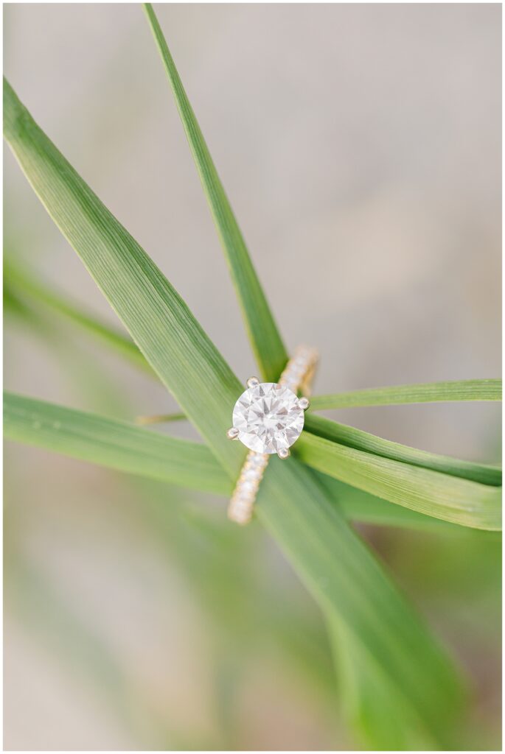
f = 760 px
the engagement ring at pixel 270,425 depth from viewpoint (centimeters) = 7.1
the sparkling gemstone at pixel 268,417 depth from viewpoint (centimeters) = 7.2
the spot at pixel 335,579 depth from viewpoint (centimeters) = 8.5
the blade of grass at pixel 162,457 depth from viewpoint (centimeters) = 7.6
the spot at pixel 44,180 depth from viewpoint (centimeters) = 6.5
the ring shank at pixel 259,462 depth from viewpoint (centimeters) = 7.6
